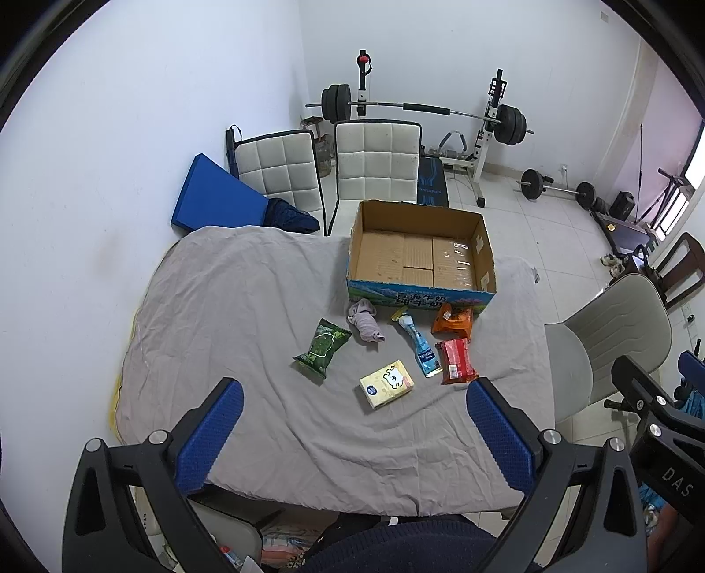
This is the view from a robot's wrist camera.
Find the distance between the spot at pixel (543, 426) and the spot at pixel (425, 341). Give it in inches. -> approx 13.8in
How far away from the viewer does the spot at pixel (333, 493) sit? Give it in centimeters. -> Around 40.0cm.
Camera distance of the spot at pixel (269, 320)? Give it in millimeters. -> Maybe 605mm.
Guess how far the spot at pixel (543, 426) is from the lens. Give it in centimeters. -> Roughly 44.1cm from the viewpoint.
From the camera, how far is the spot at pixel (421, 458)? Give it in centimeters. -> I'd estimate 43.5cm.
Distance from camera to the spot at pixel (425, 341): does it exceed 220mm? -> yes
